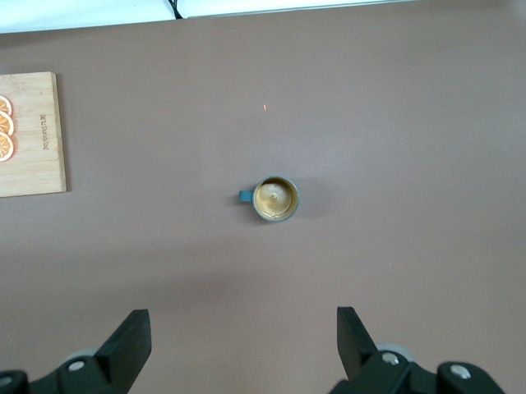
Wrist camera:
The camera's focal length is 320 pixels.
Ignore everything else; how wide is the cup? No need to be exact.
approximately 9 centimetres
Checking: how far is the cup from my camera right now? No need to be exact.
approximately 64 centimetres
